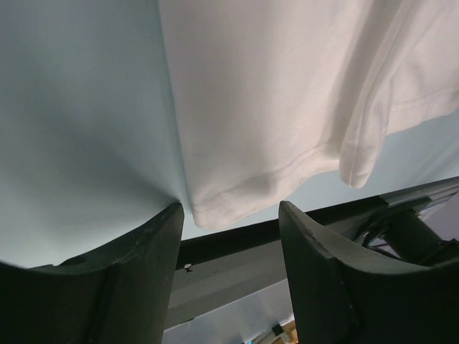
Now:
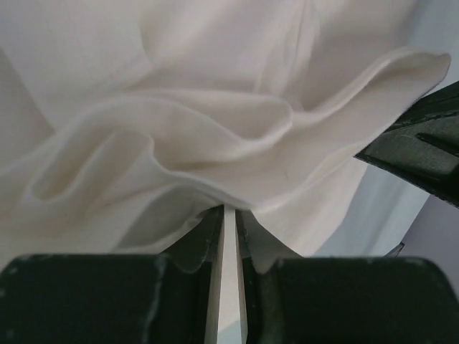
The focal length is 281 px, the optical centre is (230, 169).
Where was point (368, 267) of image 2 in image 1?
on the gripper
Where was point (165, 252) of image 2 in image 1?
on the gripper
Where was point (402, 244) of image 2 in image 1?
out of view
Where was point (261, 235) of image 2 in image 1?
on the gripper
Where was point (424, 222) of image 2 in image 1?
out of view
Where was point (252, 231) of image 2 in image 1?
on the gripper
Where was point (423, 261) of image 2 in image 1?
on the gripper
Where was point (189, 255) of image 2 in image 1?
on the gripper
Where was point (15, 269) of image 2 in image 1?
on the gripper
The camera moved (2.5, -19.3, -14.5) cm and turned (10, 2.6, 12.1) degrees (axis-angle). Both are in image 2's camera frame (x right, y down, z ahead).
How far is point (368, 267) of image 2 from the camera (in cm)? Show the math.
Same point in image 1: it moves with the camera, so can't triangulate
Depth by eye: about 3.3 cm
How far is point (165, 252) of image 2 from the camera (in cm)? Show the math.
Same point in image 1: it moves with the camera, so can't triangulate
Depth by eye: about 8.3 cm
